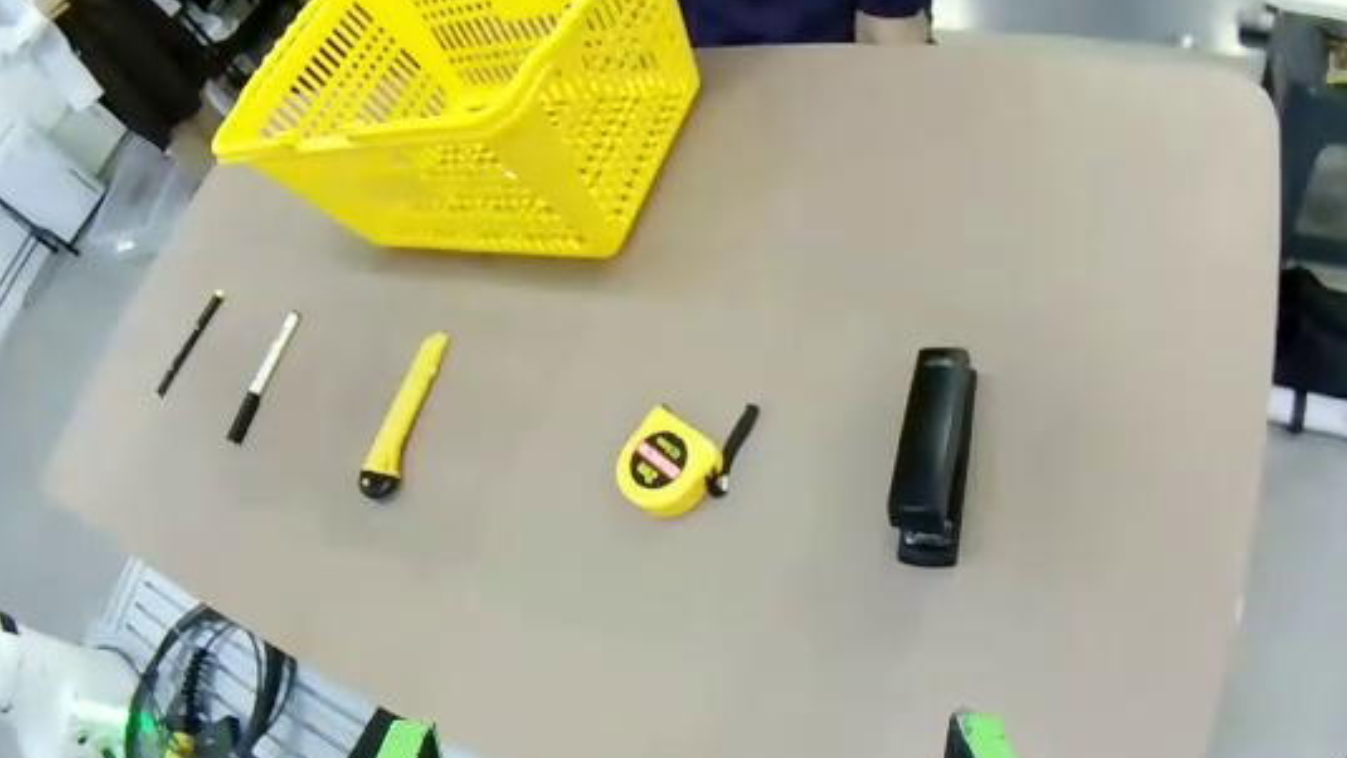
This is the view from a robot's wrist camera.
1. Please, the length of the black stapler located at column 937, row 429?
A ruler laid along the black stapler located at column 937, row 429 would read about 4.0 inches.
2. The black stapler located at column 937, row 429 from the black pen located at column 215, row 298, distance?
The straight-line distance between the black stapler located at column 937, row 429 and the black pen located at column 215, row 298 is 30.7 inches.
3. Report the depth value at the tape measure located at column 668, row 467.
The camera is separated from the tape measure located at column 668, row 467 by 19.1 inches.
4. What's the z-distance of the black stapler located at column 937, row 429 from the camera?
The distance between the camera and the black stapler located at column 937, row 429 comes out to 15.7 inches.
